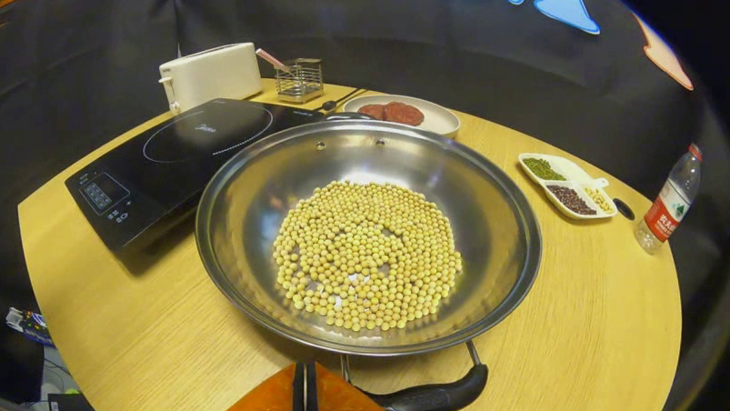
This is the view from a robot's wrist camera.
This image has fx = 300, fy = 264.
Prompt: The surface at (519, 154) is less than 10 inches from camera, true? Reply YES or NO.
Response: NO

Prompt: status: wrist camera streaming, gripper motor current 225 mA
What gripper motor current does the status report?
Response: The gripper motor current is 225 mA.

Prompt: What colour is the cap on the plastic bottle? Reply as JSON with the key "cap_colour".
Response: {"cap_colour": "red"}

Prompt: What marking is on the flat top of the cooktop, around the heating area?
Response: a thin pale circle outline

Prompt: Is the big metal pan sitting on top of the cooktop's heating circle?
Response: No, the pan is in front of and beside the cooktop, not on its heating circle.

